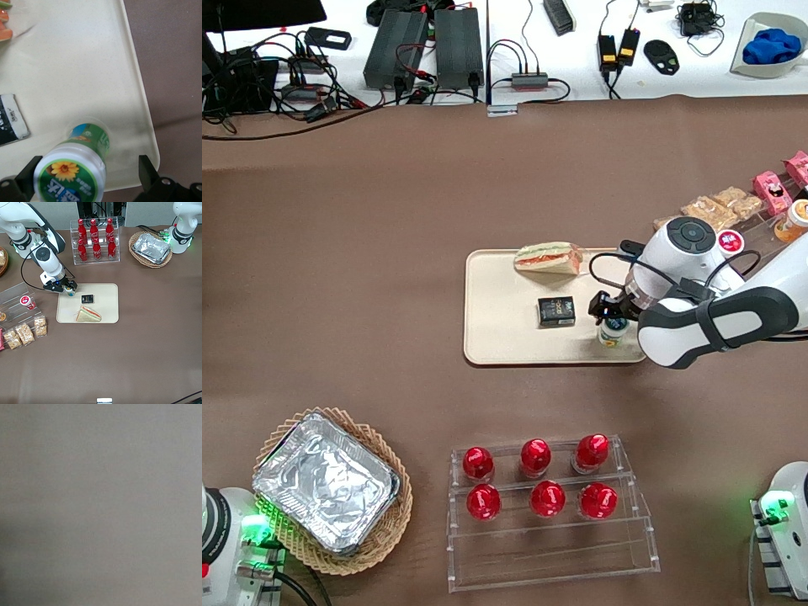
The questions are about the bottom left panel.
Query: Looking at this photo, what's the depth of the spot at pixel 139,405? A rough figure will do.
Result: roughly 23in
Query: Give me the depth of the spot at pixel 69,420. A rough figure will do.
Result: roughly 23in
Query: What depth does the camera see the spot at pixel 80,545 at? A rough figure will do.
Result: roughly 24in
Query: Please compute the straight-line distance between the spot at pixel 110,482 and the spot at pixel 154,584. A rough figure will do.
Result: roughly 7in
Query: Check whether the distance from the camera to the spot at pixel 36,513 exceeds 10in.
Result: yes
